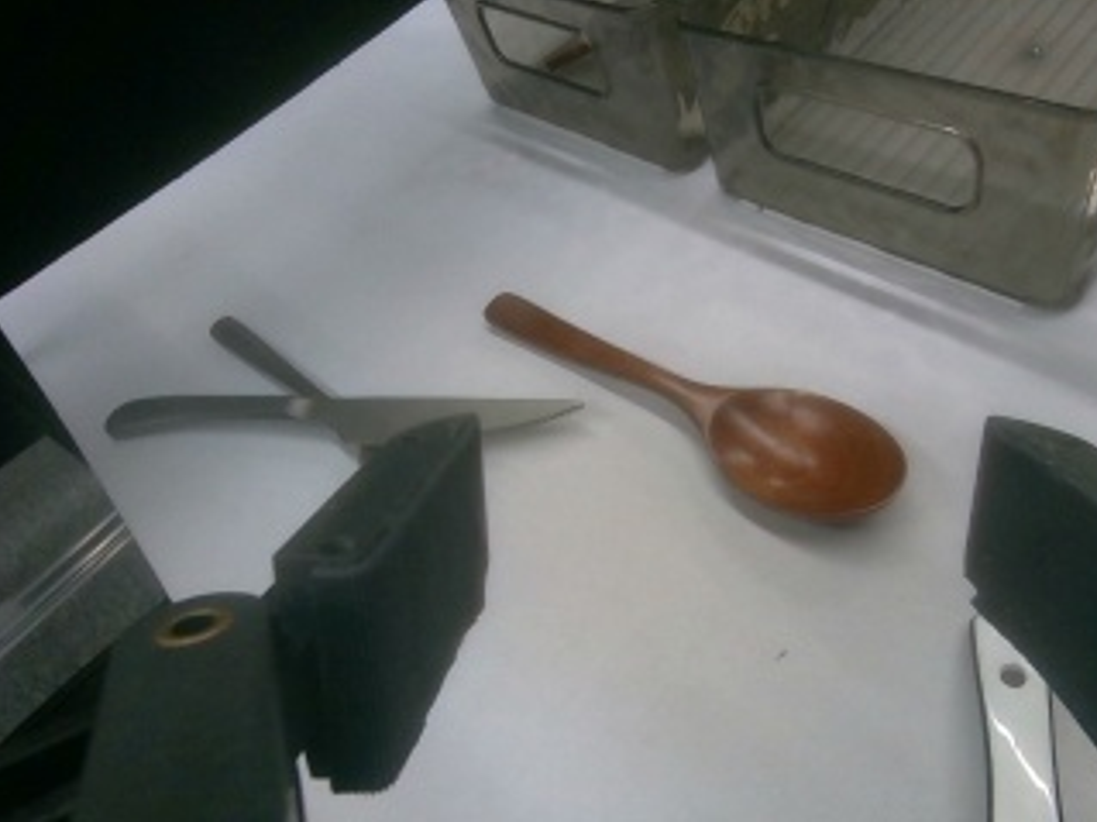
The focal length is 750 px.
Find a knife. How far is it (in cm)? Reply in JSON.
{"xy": [1012, 686], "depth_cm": 17.8}
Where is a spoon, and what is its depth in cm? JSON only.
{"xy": [802, 452], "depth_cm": 22.0}
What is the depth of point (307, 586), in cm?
6.4
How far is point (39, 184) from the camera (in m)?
1.027
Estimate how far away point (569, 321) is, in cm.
30.0
